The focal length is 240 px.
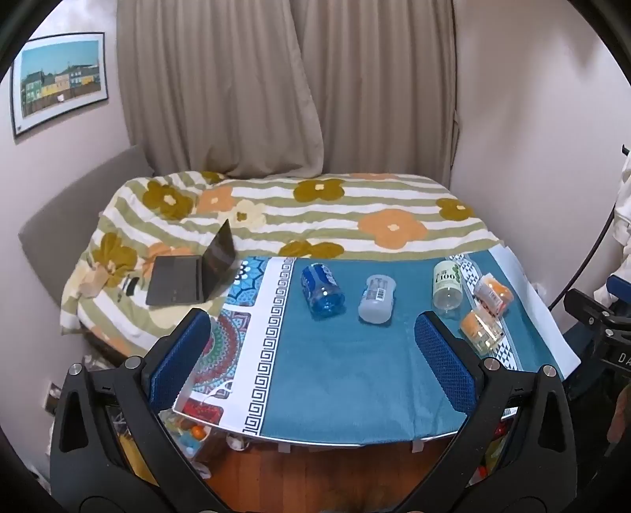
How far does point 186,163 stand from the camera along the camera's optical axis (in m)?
1.413

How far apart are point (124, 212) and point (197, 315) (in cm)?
117.0

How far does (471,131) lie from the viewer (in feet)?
3.636

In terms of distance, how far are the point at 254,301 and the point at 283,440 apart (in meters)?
0.283

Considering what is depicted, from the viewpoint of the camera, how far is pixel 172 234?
969 mm

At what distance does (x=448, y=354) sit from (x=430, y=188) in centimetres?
130.9

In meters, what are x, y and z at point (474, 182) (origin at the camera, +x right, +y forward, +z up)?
(0.934, 1.154, 0.364)

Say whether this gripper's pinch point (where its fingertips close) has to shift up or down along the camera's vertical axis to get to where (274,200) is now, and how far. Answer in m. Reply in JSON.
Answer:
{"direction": "up", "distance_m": 0.253}

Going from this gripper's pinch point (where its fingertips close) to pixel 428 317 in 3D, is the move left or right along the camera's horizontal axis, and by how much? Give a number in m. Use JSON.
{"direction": "right", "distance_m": 0.055}

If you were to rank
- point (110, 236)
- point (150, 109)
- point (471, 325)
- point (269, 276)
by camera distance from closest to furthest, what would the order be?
point (471, 325), point (269, 276), point (110, 236), point (150, 109)

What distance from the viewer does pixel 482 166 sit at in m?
1.057

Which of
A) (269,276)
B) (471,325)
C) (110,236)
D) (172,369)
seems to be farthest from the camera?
(110,236)

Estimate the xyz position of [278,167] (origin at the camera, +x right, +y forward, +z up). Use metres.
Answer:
(-0.216, 1.399, 0.467)

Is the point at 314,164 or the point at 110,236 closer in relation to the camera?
the point at 110,236

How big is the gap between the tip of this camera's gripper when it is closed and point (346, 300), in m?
0.361

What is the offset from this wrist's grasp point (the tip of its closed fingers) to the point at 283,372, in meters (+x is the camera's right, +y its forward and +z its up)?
(-0.050, 0.227, -0.174)

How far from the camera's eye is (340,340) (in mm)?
404

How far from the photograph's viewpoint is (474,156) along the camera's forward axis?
1127mm

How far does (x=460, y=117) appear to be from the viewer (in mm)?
1182

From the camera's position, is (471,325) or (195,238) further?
(195,238)

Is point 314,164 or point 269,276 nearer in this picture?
point 269,276

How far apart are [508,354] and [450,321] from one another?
14.8cm

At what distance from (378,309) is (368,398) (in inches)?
5.95

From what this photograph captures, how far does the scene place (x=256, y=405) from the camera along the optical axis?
1.010 ft

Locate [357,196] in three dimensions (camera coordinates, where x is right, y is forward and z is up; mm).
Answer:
(215, 1164, 240)

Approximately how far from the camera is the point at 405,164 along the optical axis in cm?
148.0

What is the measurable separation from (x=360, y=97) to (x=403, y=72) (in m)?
0.323
